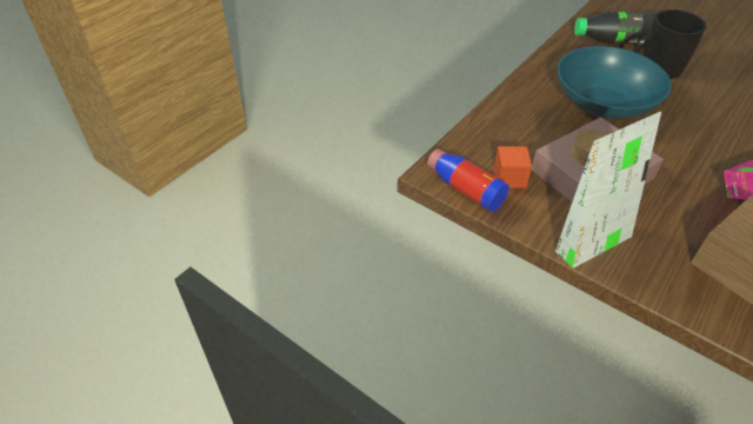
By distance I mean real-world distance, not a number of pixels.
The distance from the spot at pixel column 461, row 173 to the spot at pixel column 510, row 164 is 3 in.
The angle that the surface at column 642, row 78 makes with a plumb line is 37°.
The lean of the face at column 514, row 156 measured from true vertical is 90°.
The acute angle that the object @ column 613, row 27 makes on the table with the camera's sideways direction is 3°.
